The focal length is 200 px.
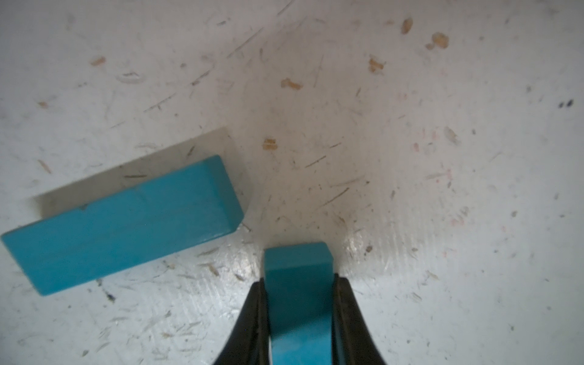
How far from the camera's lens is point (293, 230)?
0.093 metres

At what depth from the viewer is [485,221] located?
9.3 cm

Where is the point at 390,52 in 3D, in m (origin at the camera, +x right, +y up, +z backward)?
(0.038, 0.045, -0.078)

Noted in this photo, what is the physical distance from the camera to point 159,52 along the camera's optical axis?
7.5cm

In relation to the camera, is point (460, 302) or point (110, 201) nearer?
point (110, 201)

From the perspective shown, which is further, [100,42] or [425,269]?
[425,269]

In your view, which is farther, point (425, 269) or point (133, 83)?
point (425, 269)

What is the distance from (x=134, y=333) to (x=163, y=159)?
86 mm

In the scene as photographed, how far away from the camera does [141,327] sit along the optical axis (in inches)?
4.00

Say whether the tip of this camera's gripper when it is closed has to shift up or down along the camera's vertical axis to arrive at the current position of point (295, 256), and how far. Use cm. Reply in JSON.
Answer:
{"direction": "up", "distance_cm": 2.1}

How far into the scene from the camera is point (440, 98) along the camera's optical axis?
8.2 cm

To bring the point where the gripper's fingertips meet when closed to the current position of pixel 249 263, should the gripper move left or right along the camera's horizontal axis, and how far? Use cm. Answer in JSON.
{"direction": "left", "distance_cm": 2.1}

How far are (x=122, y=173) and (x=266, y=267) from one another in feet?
0.228

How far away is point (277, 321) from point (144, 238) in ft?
0.199

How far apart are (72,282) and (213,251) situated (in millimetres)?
54

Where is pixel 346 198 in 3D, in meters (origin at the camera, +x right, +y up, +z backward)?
(0.024, -0.007, -0.090)

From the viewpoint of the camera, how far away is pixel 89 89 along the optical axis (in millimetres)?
77

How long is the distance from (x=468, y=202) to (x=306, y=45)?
0.094 metres

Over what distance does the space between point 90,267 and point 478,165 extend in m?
0.165

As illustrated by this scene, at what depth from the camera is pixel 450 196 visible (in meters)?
0.090

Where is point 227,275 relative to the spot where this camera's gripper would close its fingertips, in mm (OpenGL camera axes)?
(-31, 8, -2)

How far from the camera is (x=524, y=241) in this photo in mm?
96

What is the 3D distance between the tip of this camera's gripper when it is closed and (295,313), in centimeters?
1.2

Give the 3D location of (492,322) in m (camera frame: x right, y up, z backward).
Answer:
(0.104, -0.069, -0.106)

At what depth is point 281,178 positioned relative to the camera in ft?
0.287
